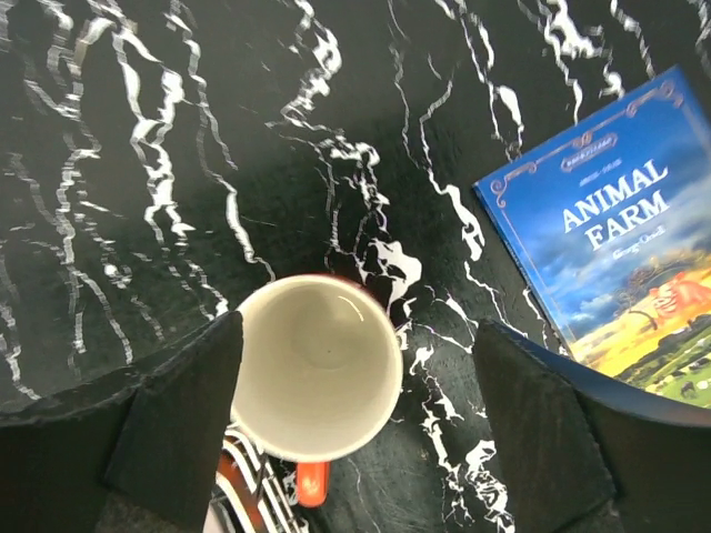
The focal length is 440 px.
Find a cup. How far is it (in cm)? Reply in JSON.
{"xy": [319, 382], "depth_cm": 27.1}
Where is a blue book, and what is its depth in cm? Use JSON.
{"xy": [601, 213], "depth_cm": 27.6}
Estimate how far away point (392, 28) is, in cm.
28.6
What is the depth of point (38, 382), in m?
0.30
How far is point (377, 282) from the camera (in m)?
0.29
